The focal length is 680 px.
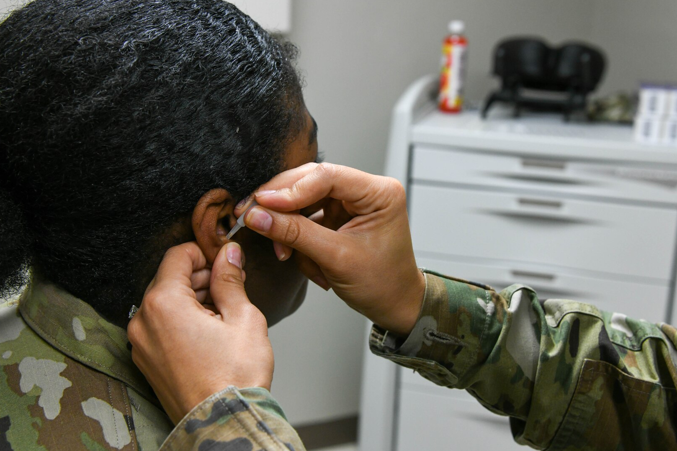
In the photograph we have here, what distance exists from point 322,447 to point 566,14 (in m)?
1.84

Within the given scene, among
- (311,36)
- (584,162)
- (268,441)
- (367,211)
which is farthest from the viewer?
(311,36)

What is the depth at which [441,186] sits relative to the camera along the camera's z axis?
1844 mm

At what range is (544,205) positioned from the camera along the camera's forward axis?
1803 millimetres

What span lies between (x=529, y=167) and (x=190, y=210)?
1.21 meters

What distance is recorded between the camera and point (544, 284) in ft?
6.11

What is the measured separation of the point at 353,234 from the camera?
888mm

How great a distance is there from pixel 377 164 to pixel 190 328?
5.54 feet

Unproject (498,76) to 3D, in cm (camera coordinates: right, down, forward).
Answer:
(51, -47, 213)

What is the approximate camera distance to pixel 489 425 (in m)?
1.98

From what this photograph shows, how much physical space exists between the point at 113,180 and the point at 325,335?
1.72 metres

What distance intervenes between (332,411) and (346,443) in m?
0.14

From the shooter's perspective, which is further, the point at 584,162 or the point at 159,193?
the point at 584,162

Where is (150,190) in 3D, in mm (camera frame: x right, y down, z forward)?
(-213, -40, 767)

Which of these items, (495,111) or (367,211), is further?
(495,111)

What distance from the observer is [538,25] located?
2.47m

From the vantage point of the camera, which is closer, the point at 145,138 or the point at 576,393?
the point at 145,138

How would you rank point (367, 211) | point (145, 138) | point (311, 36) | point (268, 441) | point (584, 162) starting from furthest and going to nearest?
point (311, 36), point (584, 162), point (367, 211), point (145, 138), point (268, 441)

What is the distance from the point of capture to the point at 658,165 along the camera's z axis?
1.72m

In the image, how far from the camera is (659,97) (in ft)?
5.90

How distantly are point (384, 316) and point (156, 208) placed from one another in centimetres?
37

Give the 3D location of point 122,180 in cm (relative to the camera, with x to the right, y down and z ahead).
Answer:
(-24, -5, 75)

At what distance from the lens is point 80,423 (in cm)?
72
